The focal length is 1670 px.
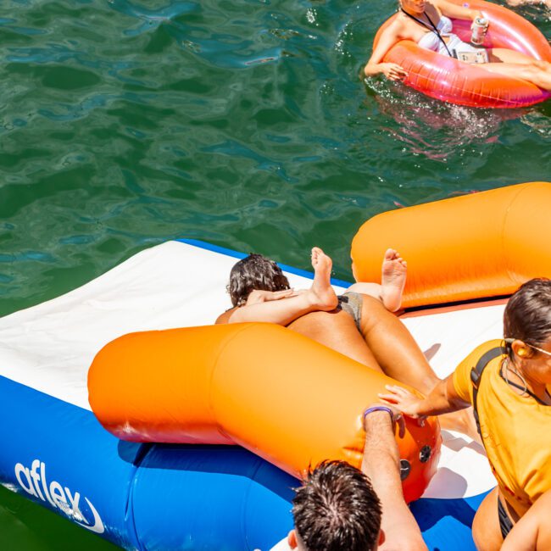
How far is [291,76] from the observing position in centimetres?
1308

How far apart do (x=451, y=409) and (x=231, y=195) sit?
6232 mm

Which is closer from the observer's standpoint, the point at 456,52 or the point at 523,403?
the point at 523,403

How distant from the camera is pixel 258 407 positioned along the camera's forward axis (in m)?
5.39

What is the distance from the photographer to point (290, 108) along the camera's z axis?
41.4 feet

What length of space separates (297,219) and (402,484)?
18.8ft

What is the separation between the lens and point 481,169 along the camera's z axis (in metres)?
11.3

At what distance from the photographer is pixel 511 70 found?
1188 cm

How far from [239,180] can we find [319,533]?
777cm

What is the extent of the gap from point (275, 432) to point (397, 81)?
7389 millimetres

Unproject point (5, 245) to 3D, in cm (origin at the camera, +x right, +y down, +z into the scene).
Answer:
(-172, -19, 1062)

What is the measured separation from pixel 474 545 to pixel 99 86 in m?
8.21

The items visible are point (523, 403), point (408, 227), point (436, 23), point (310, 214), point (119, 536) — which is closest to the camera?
point (523, 403)

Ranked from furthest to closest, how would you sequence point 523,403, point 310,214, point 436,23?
1. point 436,23
2. point 310,214
3. point 523,403

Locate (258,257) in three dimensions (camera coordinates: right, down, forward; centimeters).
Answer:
(-7, -8, 713)

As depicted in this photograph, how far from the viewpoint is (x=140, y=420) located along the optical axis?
6078 mm

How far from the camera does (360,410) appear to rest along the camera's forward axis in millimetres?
5105

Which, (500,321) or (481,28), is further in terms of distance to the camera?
(481,28)

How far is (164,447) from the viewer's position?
6.42 meters

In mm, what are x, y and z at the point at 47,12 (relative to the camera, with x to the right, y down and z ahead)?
(-1906, -2204, 13945)

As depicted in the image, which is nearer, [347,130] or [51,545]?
[51,545]

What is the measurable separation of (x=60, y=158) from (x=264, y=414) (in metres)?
6.55

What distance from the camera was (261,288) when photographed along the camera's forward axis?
274 inches
